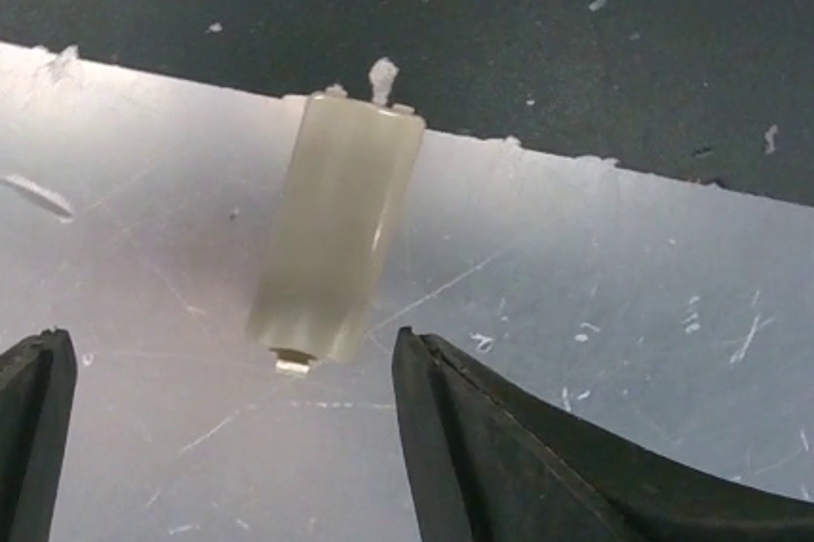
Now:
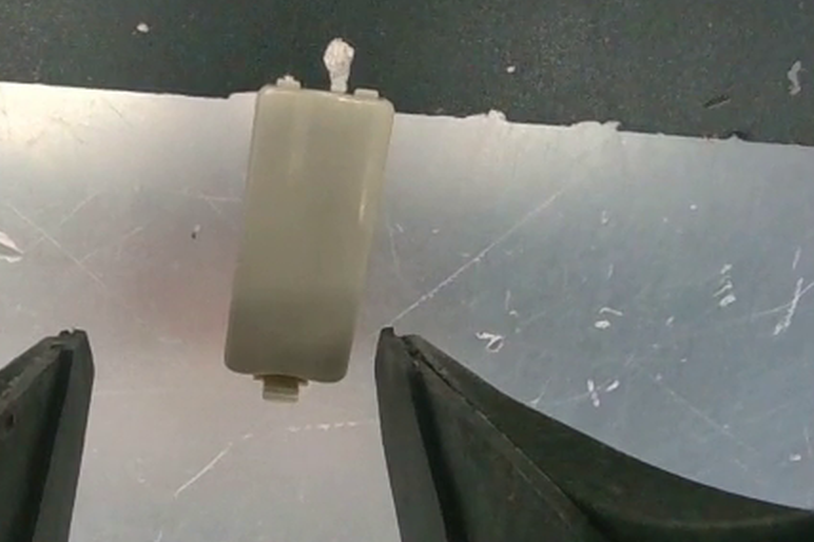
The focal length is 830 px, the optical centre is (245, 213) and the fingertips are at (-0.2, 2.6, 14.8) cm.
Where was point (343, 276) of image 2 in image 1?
[361, 271]
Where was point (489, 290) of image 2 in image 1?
[487, 295]
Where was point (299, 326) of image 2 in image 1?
[316, 311]
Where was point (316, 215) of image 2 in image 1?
[345, 213]
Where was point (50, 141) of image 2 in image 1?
[117, 117]
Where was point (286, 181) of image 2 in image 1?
[322, 179]
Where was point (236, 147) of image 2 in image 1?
[282, 142]
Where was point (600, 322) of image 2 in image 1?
[579, 335]
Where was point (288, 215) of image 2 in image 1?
[320, 210]
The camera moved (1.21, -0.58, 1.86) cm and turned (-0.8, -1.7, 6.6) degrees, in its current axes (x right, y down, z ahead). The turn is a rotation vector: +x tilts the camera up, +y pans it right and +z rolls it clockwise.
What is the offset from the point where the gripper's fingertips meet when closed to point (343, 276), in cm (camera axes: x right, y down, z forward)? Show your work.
Same point in image 1: (361, 271)
Lens distortion: small
With the camera's turn undone = (361, 271) rotated by (0.8, 1.7, -6.6) degrees = (391, 244)
Disparity in x = 391 - 343 = 48 px
Pixels from centre = 391 - 245 = 146 px
Depth = (focal length * move right - pixels from centre * move ahead) / disparity = (830 * 1.21 - 146 * 1.86) / 48 = (1004.3 - 271.56) / 48 = 732.74 / 48 = 15.3 cm
Right of the camera = (x - centre x) * depth / focal length = (343 - 245) * 15.3 / 830 = 1.8 cm
Down from the camera = (y - centre y) * depth / focal length = (276 - 213) * 15.3 / 830 = 1.2 cm
Offset = (right, down, depth) - fingertips = (1.8, 1.2, 15.3) - (-0.2, 2.6, 14.8) = (2.0, -1.4, 0.5) cm
Would closing now pinch that exact spot? maybe
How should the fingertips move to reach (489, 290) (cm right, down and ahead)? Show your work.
Same point in image 1: (487, 295)
Lens distortion: small
With the camera's turn undone = (487, 295) rotated by (0.8, 1.7, -6.6) degrees = (521, 254)
Disparity in y = 254 - 290 = -36 px
Pixels from centre = 254 - 213 = 41 px
Depth = (focal length * move down - pixels from centre * move ahead) / disparity = (830 * (-0.58) - 41 * 1.86) / (-36) = (-481.4 - 76.26) / (-36) = -557.66 / (-36) = 15.5 cm
Right of the camera = (x - centre x) * depth / focal length = (489 - 245) * 15.5 / 830 = 4.6 cm
Down from the camera = (y - centre y) * depth / focal length = (290 - 213) * 15.5 / 830 = 1.4 cm
Offset = (right, down, depth) - fingertips = (4.6, 1.4, 15.5) - (-0.2, 2.6, 14.8) = (4.8, -1.2, 0.7) cm
Would closing now pinch that exact spot? maybe
